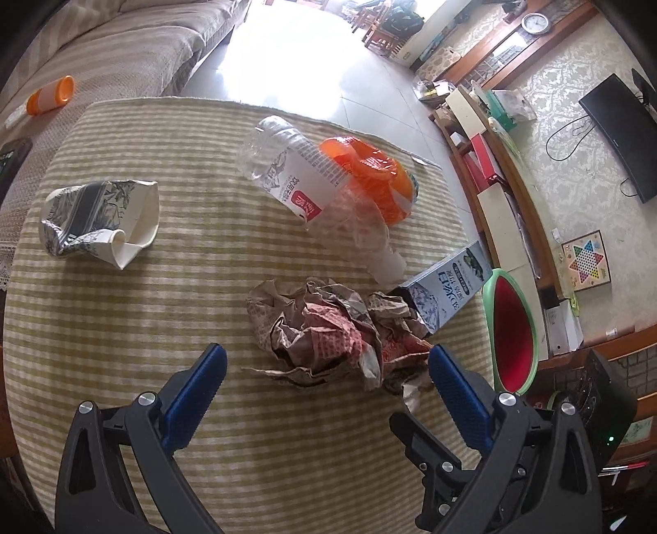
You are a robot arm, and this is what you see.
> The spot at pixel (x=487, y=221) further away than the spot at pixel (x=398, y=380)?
yes
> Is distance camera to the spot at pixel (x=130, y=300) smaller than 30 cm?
yes
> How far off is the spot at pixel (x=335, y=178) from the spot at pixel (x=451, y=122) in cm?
179 cm
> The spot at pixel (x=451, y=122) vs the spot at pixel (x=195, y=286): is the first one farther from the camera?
yes
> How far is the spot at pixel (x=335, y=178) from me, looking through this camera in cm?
18 cm
